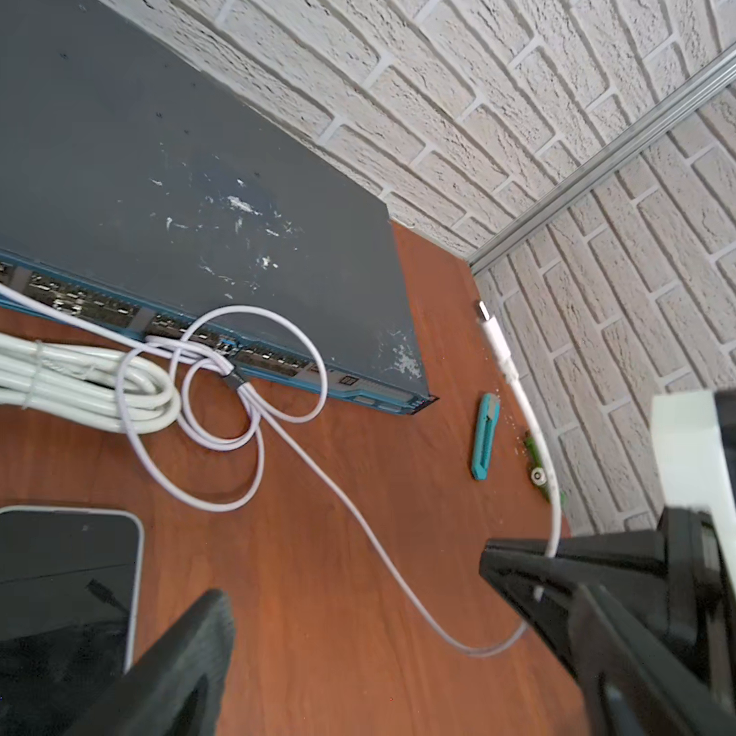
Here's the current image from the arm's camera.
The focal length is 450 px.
The approach-axis offset between the TCP and the phone is 2.7 in.
The gripper is lined up with the phone once it moves 6.7 in to the left and 4.6 in down.
